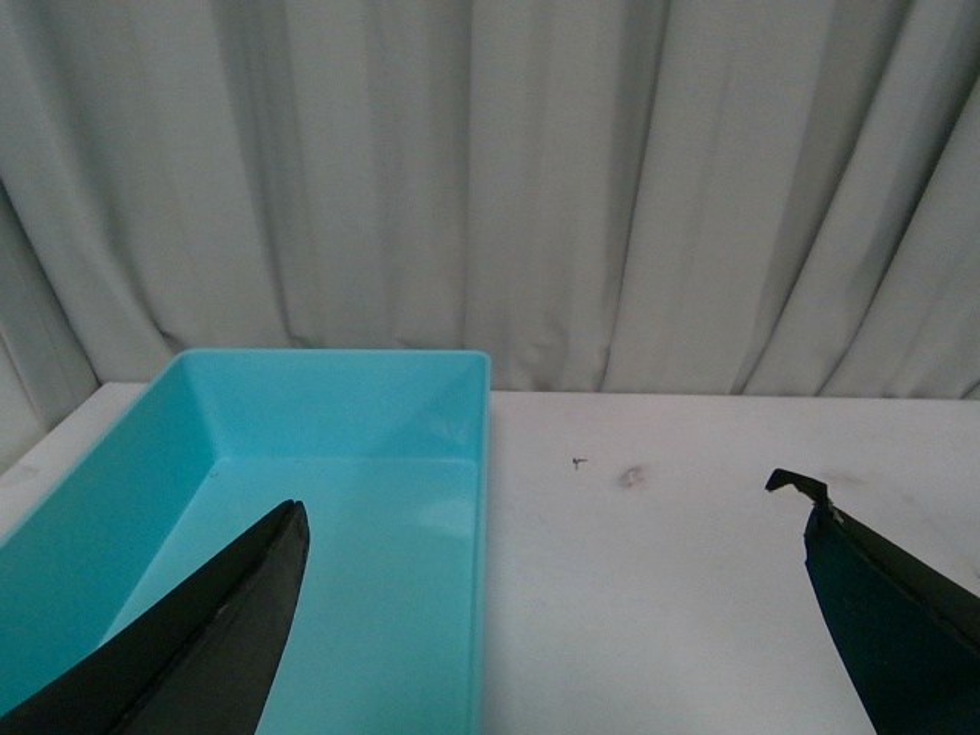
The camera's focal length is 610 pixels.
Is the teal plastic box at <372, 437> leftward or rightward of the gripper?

Left.

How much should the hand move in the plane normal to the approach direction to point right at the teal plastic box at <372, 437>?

Left by 0.104 m and down by 0.225 m.

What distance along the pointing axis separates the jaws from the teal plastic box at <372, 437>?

About 0.332 m.

